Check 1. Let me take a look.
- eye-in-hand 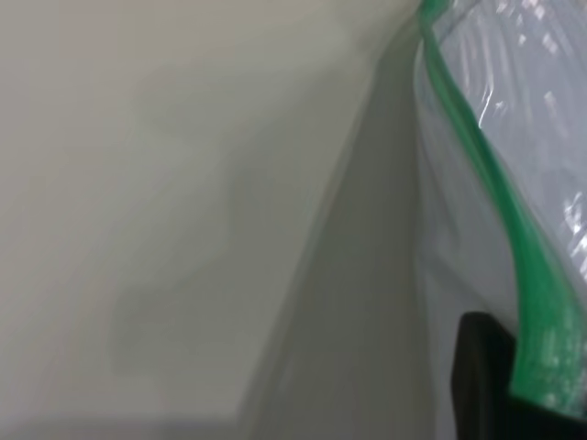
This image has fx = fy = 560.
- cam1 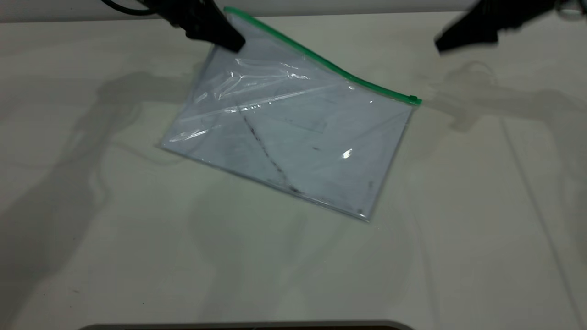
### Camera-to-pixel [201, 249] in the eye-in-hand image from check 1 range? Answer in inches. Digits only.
8.6

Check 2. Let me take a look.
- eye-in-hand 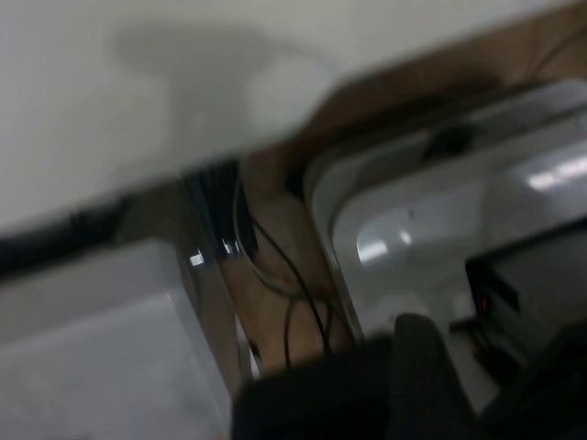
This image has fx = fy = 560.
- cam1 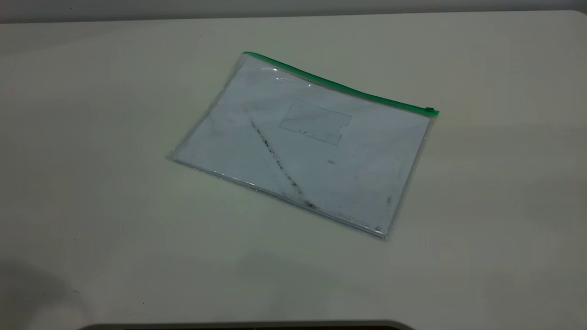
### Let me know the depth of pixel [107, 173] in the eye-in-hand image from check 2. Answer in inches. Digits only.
15.4

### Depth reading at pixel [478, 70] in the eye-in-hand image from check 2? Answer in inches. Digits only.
36.1

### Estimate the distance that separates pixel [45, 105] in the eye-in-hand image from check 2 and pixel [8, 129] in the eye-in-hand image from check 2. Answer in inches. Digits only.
1.1

